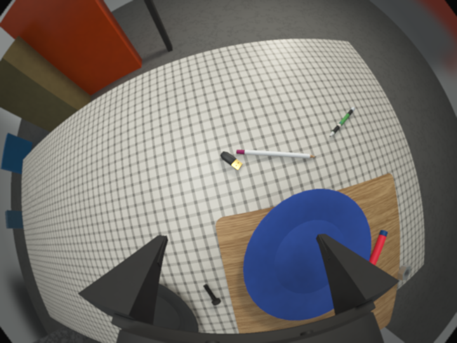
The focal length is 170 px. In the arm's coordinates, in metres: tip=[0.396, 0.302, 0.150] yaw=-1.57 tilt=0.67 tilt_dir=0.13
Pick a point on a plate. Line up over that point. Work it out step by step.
Plate: pixel (296, 254)
Where the gripper would land, going straight down: (243, 218)
Error right in the picture ≈ 0.082 m
Error up in the picture ≈ -0.057 m
Picture right, in the arm's axes = (cos(yaw), sin(yaw)) = (cos(-1.57), sin(-1.57)) = (0.001, -1.000)
Picture up, in the arm's axes = (-sin(yaw), cos(yaw)) = (1.000, 0.001)
Move = error right * picture right + error up * picture up = 0.082 * (0.001, -1.000) + (-0.057) * (1.000, 0.001) = (-0.057, -0.082) m
New position = tip + move = (0.396, 0.302) + (-0.057, -0.082) = (0.339, 0.220) m
Length of the move = sqrt((-0.057)^2 + (-0.082)^2) = 0.100 m
Lined up before the move (within 0.02 m)? 0.100 >= 0.02, so no
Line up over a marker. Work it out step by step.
Marker: pixel (378, 246)
Where the gripper would land, going straight down: (243, 218)
Error right in the picture ≈ 0.249 m
Error up in the picture ≈ -0.066 m
Picture right, in the arm's axes = (cos(yaw), sin(yaw)) = (cos(-1.57), sin(-1.57)) = (0.001, -1.000)
Picture up, in the arm's axes = (-sin(yaw), cos(yaw)) = (1.000, 0.001)
Move = error right * picture right + error up * picture up = 0.249 * (0.001, -1.000) + (-0.066) * (1.000, 0.001) = (-0.066, -0.249) m
New position = tip + move = (0.396, 0.302) + (-0.066, -0.249) = (0.330, 0.053) m
Length of the move = sqrt((-0.066)^2 + (-0.249)^2) = 0.258 m
Lined up before the move (within 0.02 m)? 0.258 >= 0.02, so no
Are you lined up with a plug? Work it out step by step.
Plug: pixel (231, 160)
Where the gripper would land, going straight down: (243, 218)
Error right in the picture ≈ -0.019 m
Error up in the picture ≈ 0.086 m
Picture right, in the arm's axes = (cos(yaw), sin(yaw)) = (cos(-1.57), sin(-1.57)) = (0.001, -1.000)
Picture up, in the arm's axes = (-sin(yaw), cos(yaw)) = (1.000, 0.001)
Move = error right * picture right + error up * picture up = -0.019 * (0.001, -1.000) + 0.086 * (1.000, 0.001) = (0.086, 0.019) m
New position = tip + move = (0.396, 0.302) + (0.086, 0.019) = (0.482, 0.321) m
Length of the move = sqrt(0.086^2 + 0.019^2) = 0.088 m
Lined up (within 0.02 m)? 0.088 >= 0.02, so no
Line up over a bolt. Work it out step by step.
Bolt: pixel (212, 296)
Where the gripper would land, going straight down: (243, 218)
Error right in the picture ≈ -0.043 m
Error up in the picture ≈ -0.129 m
Picture right, in the arm's axes = (cos(yaw), sin(yaw)) = (cos(-1.57), sin(-1.57)) = (0.001, -1.000)
Picture up, in the arm's axes = (-sin(yaw), cos(yaw)) = (1.000, 0.001)
Move = error right * picture right + error up * picture up = -0.043 * (0.001, -1.000) + (-0.129) * (1.000, 0.001) = (-0.129, 0.043) m
New position = tip + move = (0.396, 0.302) + (-0.129, 0.043) = (0.267, 0.345) m
Length of the move = sqrt((-0.129)^2 + 0.043^2) = 0.136 m
Lined up before the move (within 0.02 m)? 0.136 >= 0.02, so no
